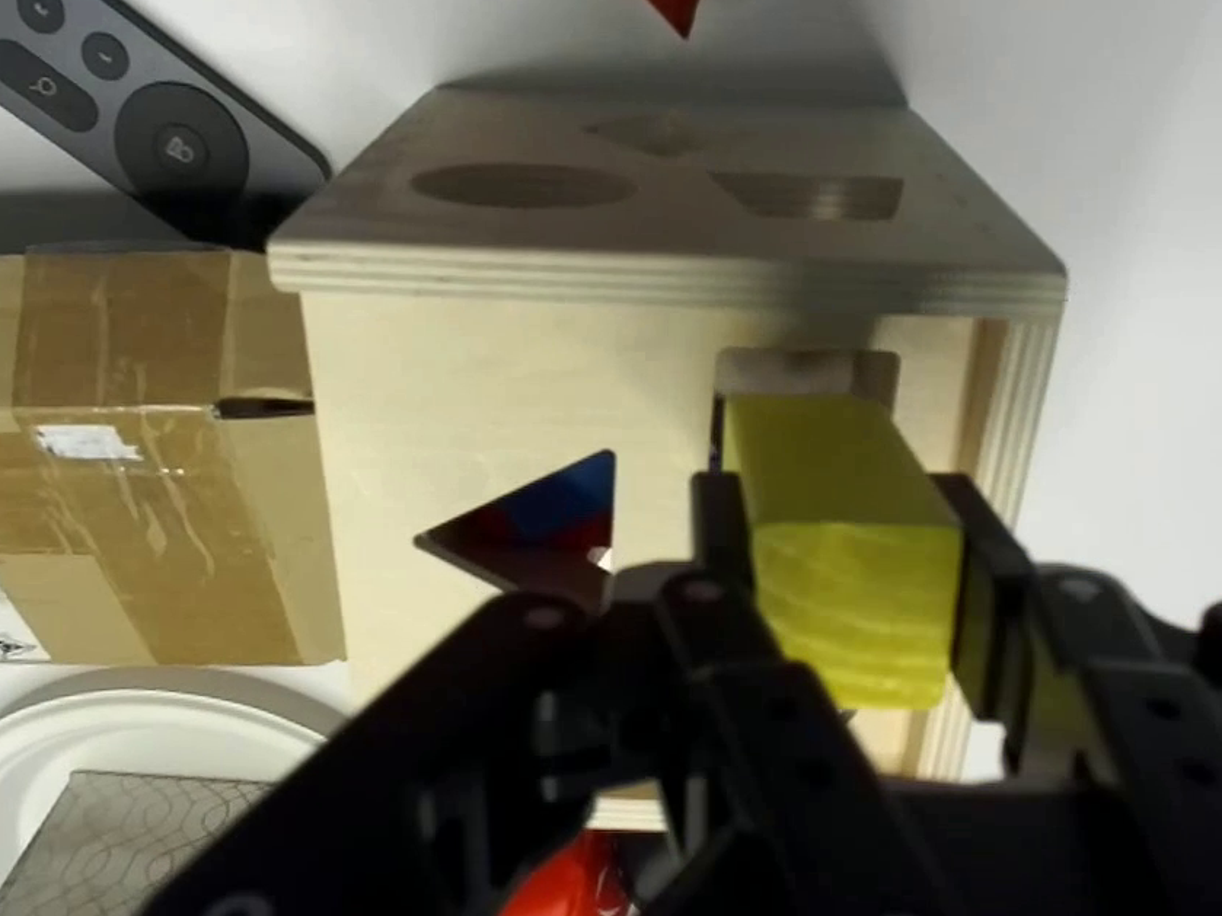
Operator: the yellow block seen at (858, 539), width
A rough figure will do.
Robot: 3 cm
Operator: Which is the closer of the two, the yellow block seen at (858, 539) or the round white plate seen at (101, 721)?
Robot: The yellow block
